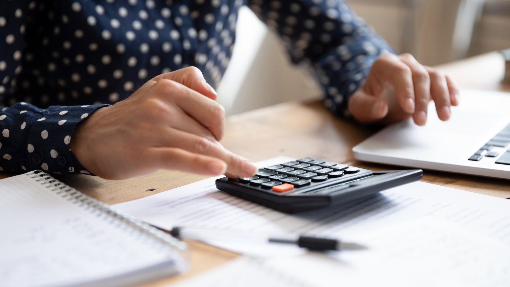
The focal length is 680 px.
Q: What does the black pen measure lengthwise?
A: 12.7 cm
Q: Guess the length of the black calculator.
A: 14.9 cm
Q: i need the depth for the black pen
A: 44.2 cm
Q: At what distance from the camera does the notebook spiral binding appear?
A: 46.2 cm
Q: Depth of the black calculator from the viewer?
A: 50.2 cm
